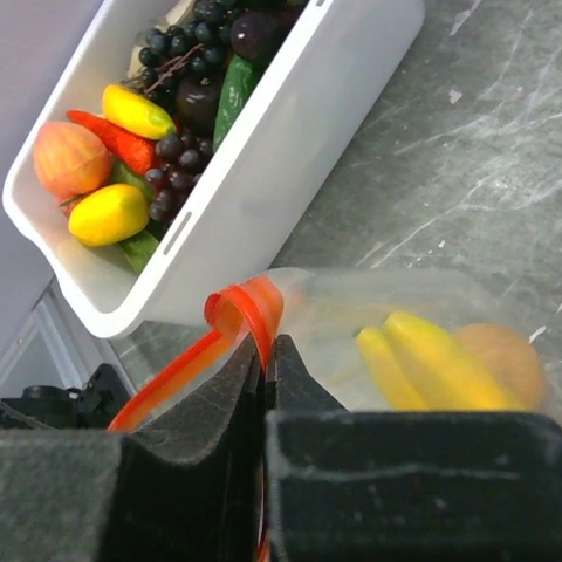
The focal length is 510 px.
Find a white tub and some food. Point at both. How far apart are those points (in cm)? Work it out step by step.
White tub: at (340, 55), depth ≈ 39.9 cm
Food: at (74, 158), depth ≈ 49.4 cm
Gap across the image ≈ 25.6 cm
Depth gap = 49.4 - 39.9 = 9.5 cm
Straight-line distance = sqrt(gap across the image^2 + depth gap^2) = sqrt(25.6^2 + 9.5^2) = 27.3 cm
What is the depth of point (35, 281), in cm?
71.6
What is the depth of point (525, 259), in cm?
37.3
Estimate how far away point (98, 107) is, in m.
0.580
